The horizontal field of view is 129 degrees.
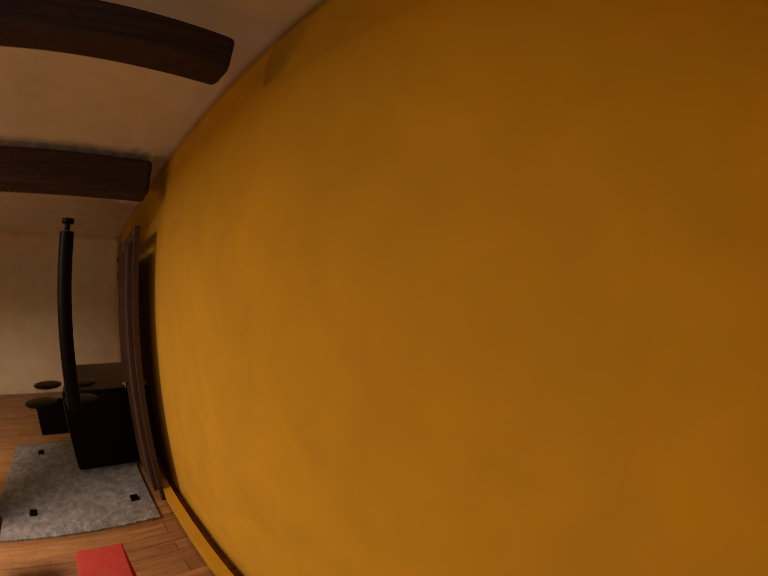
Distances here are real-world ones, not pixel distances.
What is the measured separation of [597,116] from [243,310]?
1.251 m

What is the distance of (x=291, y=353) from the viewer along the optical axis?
1012mm

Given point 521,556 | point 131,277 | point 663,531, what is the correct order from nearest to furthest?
point 663,531, point 521,556, point 131,277

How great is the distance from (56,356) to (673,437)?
25.497 ft

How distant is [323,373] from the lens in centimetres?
91.0

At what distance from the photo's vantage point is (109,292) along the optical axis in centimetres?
518.9

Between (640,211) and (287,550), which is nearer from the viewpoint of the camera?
(640,211)

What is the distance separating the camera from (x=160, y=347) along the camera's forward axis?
7.619 feet

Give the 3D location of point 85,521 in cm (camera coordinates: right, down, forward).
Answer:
(-243.4, 190.4, 153.1)

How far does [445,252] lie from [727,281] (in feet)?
1.710

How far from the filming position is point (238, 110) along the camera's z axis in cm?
136.5

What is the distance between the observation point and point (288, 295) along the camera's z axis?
1020mm

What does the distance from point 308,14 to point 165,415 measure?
9.962 feet

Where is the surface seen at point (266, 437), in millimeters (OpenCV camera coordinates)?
(-441, 561, 1144)

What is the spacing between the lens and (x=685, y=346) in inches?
14.60

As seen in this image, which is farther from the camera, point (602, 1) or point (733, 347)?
point (602, 1)

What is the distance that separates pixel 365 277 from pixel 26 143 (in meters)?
2.904

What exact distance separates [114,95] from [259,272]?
1.516 meters

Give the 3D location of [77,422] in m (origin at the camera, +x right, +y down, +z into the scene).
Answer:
(-3.044, 1.336, 2.225)

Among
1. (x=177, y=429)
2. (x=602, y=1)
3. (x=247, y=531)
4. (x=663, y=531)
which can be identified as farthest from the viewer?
(x=177, y=429)

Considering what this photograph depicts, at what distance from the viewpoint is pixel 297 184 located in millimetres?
999

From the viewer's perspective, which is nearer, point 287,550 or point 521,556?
point 521,556

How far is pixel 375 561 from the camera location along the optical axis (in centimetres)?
78.5
